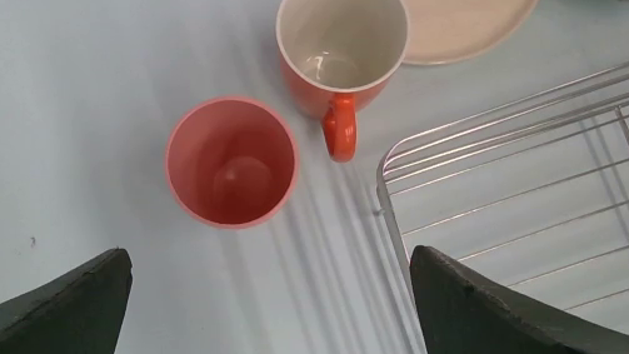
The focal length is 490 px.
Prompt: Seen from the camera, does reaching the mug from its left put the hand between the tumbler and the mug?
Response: yes

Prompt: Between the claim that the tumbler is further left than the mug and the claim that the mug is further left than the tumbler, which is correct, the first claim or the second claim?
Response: the first claim

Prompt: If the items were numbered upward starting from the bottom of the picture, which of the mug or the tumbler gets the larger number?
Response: the mug

